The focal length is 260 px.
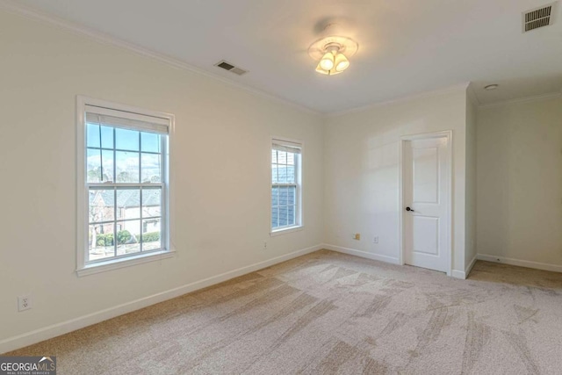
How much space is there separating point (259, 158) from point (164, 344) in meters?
2.66

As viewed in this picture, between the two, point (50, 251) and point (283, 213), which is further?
point (283, 213)

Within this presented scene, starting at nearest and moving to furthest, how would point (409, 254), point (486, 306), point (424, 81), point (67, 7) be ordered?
point (67, 7), point (486, 306), point (424, 81), point (409, 254)

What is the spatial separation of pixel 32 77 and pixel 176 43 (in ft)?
4.04

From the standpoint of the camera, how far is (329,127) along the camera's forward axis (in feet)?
17.3

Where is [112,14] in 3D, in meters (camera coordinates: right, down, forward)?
(-1.41, -1.45, 2.21)

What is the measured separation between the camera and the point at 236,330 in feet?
7.83

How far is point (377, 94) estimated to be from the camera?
4082 mm

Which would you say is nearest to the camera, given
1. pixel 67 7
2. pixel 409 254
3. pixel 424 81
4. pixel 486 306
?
pixel 67 7

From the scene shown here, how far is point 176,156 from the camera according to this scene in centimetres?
306

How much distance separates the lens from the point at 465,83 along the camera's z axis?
3570 mm

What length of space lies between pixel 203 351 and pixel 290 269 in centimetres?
213

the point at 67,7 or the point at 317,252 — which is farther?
the point at 317,252

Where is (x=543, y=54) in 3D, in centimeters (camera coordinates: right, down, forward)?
(281, -142, 282)

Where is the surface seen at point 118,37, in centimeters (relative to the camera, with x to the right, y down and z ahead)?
(-157, -145, 254)

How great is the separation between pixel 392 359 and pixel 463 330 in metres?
0.89

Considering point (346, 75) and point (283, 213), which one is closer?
point (346, 75)

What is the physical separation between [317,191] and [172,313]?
3.35 metres

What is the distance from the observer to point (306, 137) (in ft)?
16.2

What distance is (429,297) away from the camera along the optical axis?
3.08m

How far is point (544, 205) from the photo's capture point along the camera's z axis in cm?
412

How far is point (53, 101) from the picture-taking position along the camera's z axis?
226 centimetres

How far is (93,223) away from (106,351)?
1141mm
